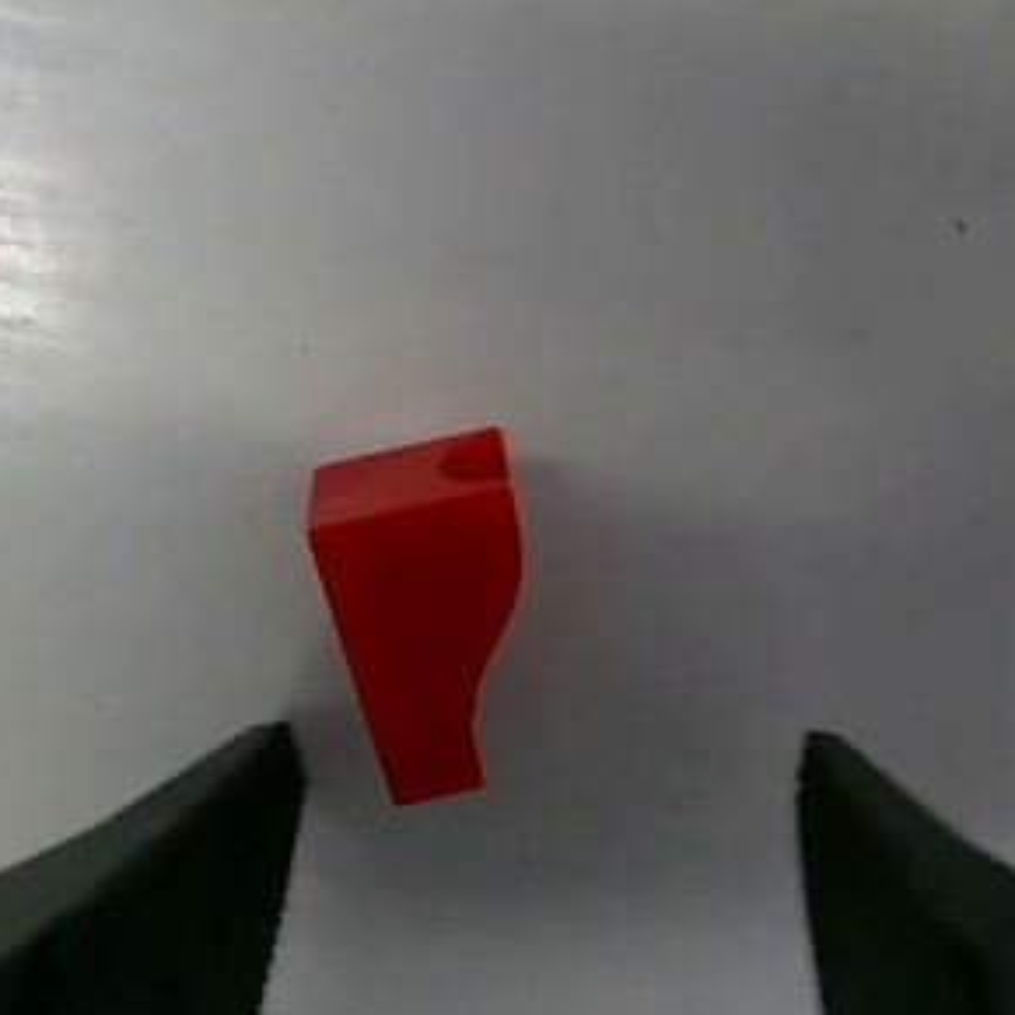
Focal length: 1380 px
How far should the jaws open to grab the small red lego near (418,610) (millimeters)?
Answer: 17 millimeters.
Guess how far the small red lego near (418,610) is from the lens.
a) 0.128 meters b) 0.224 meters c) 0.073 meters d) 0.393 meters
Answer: a
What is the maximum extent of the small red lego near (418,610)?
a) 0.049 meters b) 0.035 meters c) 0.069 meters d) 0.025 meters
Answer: b
